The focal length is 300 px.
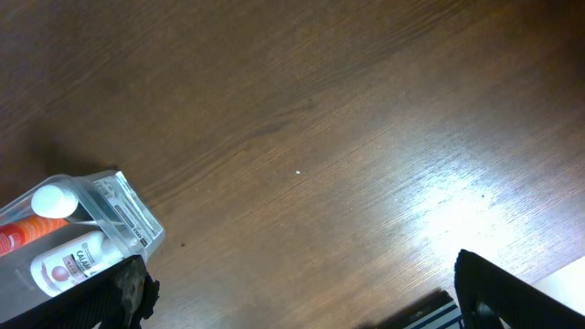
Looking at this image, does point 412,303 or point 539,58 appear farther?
point 412,303

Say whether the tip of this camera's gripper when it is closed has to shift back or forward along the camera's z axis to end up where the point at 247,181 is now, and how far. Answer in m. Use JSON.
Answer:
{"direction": "forward", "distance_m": 0.286}

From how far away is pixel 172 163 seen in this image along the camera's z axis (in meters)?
0.38

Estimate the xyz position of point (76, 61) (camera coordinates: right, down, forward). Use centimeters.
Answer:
(-25.5, -12.1, 35.0)

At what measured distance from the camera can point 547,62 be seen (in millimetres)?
362

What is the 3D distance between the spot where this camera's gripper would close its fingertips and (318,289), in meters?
0.35

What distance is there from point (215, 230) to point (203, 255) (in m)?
0.04

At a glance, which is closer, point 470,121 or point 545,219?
point 470,121

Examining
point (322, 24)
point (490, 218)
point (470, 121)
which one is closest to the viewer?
point (322, 24)

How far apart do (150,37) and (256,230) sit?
0.27 metres

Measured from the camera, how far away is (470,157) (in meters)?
0.38

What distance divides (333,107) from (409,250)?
22.1 cm

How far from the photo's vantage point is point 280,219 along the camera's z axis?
0.39m

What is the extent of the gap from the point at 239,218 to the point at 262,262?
7.0cm

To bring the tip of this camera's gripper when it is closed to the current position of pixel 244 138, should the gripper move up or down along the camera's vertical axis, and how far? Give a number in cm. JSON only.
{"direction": "up", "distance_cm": 6.6}

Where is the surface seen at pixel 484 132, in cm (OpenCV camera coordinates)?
(24.9, -3.9, 37.6)

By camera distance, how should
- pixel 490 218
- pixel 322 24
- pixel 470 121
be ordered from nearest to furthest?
pixel 322 24, pixel 470 121, pixel 490 218

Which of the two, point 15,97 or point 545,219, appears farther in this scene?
point 545,219

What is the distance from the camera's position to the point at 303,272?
16.02 inches

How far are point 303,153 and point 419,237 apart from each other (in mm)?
196

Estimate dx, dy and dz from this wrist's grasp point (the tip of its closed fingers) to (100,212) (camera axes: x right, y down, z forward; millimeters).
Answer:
(-186, 13, 194)

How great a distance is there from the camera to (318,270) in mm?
406

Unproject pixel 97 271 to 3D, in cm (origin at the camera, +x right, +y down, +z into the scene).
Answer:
(-23.8, 13.4, 36.3)

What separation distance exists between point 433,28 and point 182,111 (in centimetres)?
32.0

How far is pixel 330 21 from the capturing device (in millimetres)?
348

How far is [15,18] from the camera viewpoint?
1.117 feet

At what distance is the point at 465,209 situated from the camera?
1.295 ft
